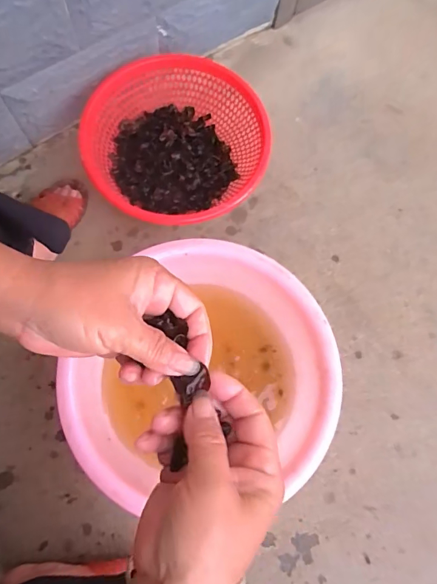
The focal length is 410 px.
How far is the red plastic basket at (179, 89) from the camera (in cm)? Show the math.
Edges: (78, 139), (272, 139)
Actual size ≈ 32.2 cm
Size in pixels = 272 - 78 = 194 px
Depth = focal length × actual size / size in pixels = 410 × 32.2 / 194 = 68.1 cm
